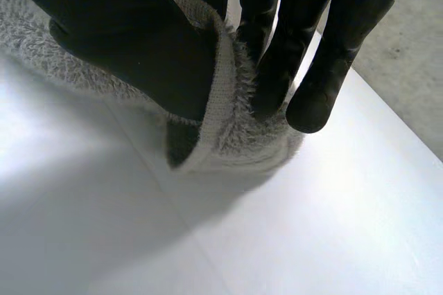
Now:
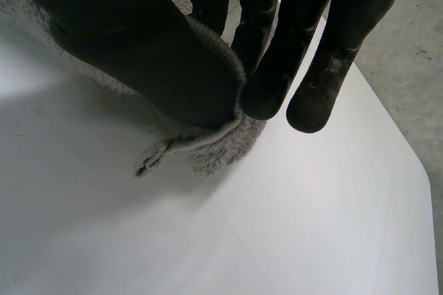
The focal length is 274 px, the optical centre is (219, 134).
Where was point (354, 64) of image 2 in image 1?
[416, 136]
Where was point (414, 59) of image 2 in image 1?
out of view
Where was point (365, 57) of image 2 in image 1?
[429, 129]
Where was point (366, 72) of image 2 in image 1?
[432, 144]
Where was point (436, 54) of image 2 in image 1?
out of view
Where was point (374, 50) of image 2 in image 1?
[438, 121]
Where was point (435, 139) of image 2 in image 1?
out of view
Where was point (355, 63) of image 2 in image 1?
[417, 135]
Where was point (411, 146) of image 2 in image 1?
out of view
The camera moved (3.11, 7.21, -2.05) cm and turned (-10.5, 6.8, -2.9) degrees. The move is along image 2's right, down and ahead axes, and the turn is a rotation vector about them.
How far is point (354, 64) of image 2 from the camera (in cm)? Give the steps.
In image 1: (416, 136)
Lens distortion: small
Corrected for the turn = (416, 136) rotated by (10.5, -6.8, 2.9) degrees = (373, 96)
Parallax in y = 96 − 64 = 32 px
Pixels from centre = 96 − 134 = -38 px
Depth = (focal length × move down − pixels from centre × move ahead) / parallax = (274 × 7.21 − (-38) × (-2.05)) / 32 = (1975.54 − 77.9) / 32 = 1897.64 / 32 = 59.3 cm
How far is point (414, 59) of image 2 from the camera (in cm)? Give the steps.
In image 1: out of view, so can't triangulate
Depth ≈ 52.6 cm
